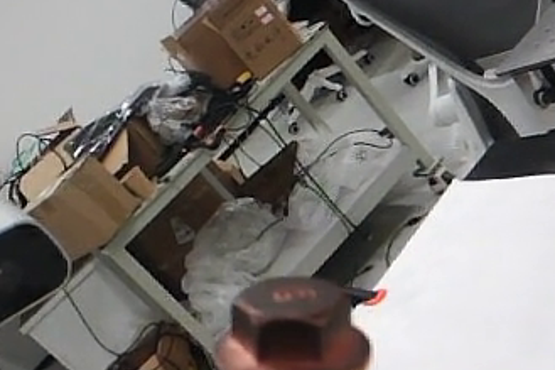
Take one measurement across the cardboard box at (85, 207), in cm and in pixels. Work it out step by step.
Actual size: about 22.6 cm
Endpoints: (59, 180), (111, 235)
Size in pixels = sqrt((111 - 59)^2 + (235 - 180)^2) = 76 px
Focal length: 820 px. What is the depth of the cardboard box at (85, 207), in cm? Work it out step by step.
Distance = focal length * actual size / size in pixels = 820 * 22.6 / 76 = 243.8 cm
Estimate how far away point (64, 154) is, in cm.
310.8
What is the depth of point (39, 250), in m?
0.228
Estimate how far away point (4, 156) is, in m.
3.895
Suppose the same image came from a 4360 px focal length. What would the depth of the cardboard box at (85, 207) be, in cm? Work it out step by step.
Distance = focal length * actual size / size in pixels = 4360 * 22.6 / 76 = 1296.5 cm
